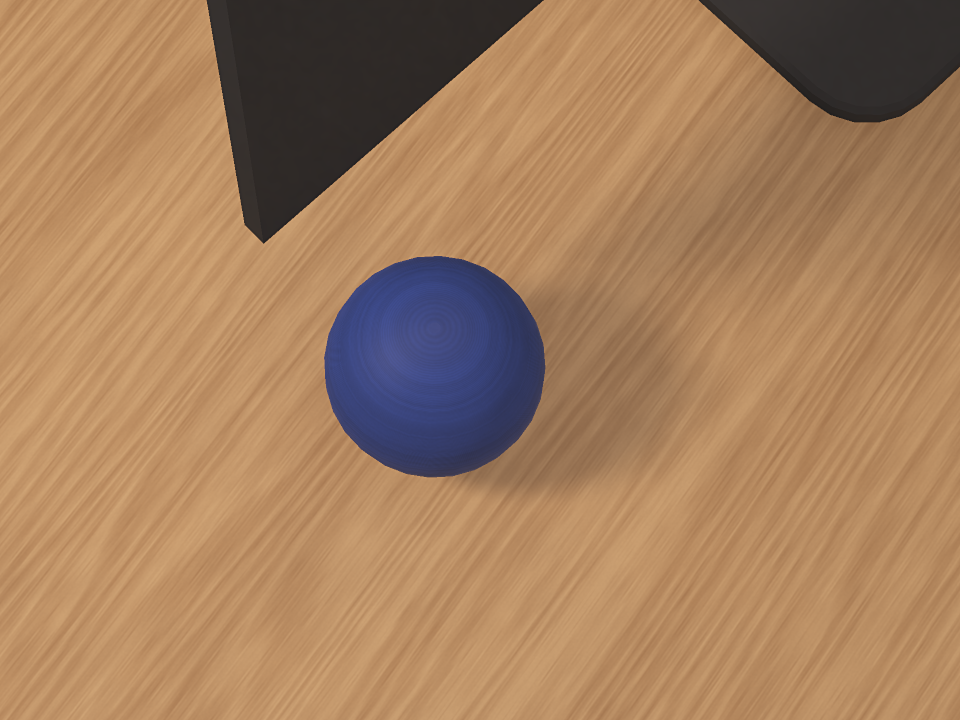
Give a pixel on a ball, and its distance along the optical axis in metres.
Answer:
[434, 366], 0.801 metres

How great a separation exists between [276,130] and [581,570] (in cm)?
19.3

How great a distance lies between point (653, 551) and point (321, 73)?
0.682 ft

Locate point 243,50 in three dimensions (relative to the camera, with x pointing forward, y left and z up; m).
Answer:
(0.673, 0.058, 0.075)

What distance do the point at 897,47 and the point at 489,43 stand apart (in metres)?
0.164

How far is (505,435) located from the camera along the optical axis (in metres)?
0.819

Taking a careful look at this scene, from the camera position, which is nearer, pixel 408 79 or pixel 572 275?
pixel 408 79

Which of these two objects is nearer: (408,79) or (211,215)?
(408,79)

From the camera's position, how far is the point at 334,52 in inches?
28.28

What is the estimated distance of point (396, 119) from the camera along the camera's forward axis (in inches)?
31.17

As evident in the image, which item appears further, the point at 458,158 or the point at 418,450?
the point at 458,158

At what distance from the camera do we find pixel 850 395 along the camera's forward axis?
0.868 metres

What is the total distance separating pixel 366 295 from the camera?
2.684 feet

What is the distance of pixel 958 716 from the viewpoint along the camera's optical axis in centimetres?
83.4

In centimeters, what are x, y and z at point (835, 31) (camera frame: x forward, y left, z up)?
(90.1, -11.6, 10.7)

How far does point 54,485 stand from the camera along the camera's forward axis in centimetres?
85.5

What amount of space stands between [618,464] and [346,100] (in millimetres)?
170

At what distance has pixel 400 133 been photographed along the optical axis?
2.942ft
